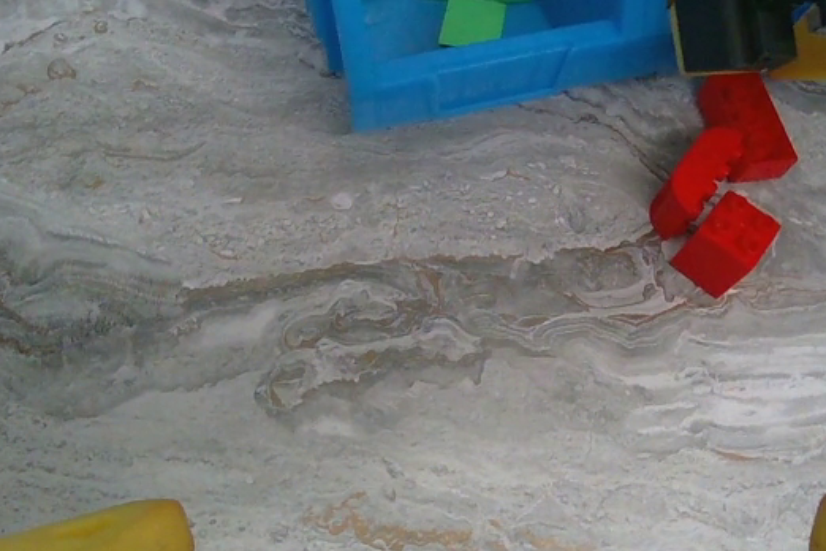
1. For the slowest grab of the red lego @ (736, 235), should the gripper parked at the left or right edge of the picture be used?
Left.
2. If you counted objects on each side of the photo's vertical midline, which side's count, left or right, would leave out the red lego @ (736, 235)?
Left.
